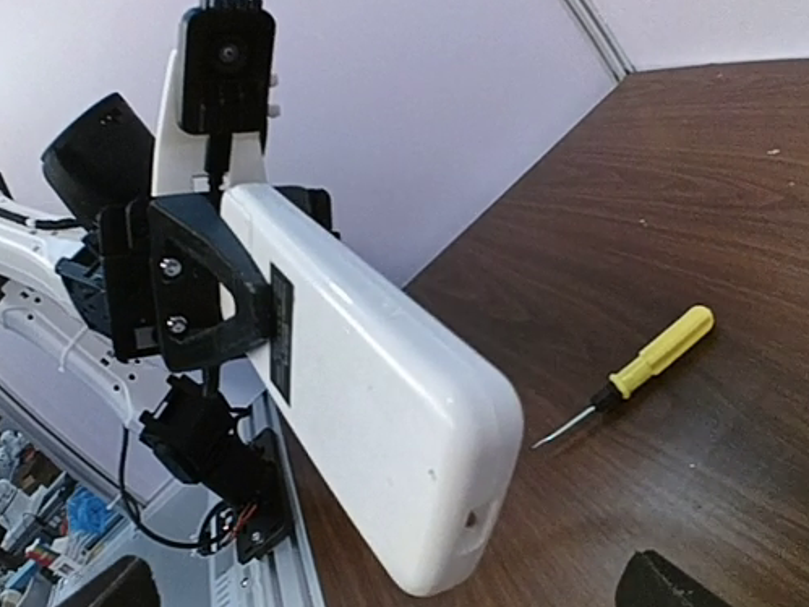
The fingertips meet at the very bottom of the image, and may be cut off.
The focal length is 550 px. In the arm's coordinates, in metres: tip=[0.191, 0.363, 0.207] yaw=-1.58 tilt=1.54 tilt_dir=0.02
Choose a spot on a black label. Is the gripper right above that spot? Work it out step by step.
Black label: pixel (281, 284)
Where the gripper would land: (394, 599)
Offset right in the picture ≈ 0.002 m
Offset up in the picture ≈ 0.063 m
Picture right, in the arm's axes = (cos(yaw), sin(yaw)) = (cos(-1.58), sin(-1.58)) = (-0.009, -1.000)
Picture up, in the arm's axes = (-sin(yaw), cos(yaw)) = (1.000, -0.009)
Move = offset right · picture right + offset up · picture up = 0.002 · (-0.009, -1.000) + 0.063 · (1.000, -0.009) = (0.063, -0.003) m
Goal = tip + move = (0.191, 0.363) + (0.063, -0.003) = (0.254, 0.360) m
Distance to move = √(0.063² + (-0.003)²) = 0.063 m
Lined up (within 0.02 m)? 0.063 ≥ 0.02, so no
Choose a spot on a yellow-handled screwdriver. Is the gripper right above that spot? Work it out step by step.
Yellow-handled screwdriver: pixel (694, 325)
Where the gripper would land: (394, 599)
Offset right in the picture ≈ 0.113 m
Offset up in the picture ≈ 0.219 m
Picture right, in the arm's axes = (cos(yaw), sin(yaw)) = (cos(-1.58), sin(-1.58)) = (-0.009, -1.000)
Picture up, in the arm's axes = (-sin(yaw), cos(yaw)) = (1.000, -0.009)
Move = offset right · picture right + offset up · picture up = 0.113 · (-0.009, -1.000) + 0.219 · (1.000, -0.009) = (0.218, -0.115) m
Goal = tip + move = (0.191, 0.363) + (0.218, -0.115) = (0.409, 0.248) m
Distance to move = √(0.218² + (-0.115)²) = 0.246 m
Lined up (within 0.02 m)? 0.246 ≥ 0.02, so no
